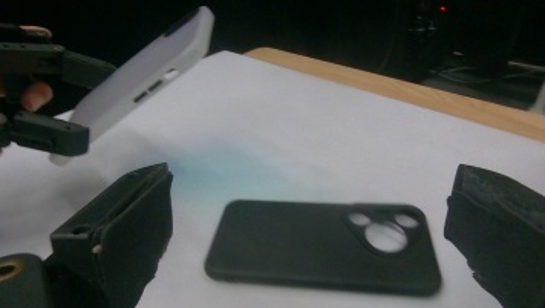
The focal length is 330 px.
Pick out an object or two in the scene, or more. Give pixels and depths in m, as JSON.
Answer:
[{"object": "lifted case", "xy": [143, 72], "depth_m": 0.211}, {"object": "black case", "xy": [323, 245], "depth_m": 0.242}]

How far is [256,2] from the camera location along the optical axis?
145.4cm

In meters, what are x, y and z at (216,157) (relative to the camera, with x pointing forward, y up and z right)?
(0.367, -0.004, -0.061)

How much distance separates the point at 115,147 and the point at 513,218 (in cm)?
41.5

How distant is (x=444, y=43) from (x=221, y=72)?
1733mm

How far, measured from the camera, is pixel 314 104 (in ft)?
1.438

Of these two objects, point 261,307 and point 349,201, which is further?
point 349,201

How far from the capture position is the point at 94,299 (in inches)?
2.50

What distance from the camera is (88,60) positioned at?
10.52 inches

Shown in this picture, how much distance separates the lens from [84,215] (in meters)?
0.067

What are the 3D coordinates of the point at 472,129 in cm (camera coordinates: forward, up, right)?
(35.8, 2.6, 21.6)

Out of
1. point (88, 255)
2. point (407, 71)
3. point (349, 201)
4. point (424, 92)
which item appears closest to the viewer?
point (88, 255)

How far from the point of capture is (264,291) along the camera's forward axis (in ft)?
0.747

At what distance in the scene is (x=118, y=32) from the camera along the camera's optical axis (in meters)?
1.032

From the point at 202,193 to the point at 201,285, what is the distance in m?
0.100

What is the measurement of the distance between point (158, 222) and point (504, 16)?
1788 millimetres

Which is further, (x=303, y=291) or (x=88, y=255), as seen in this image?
(x=303, y=291)

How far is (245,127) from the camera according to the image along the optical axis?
411mm
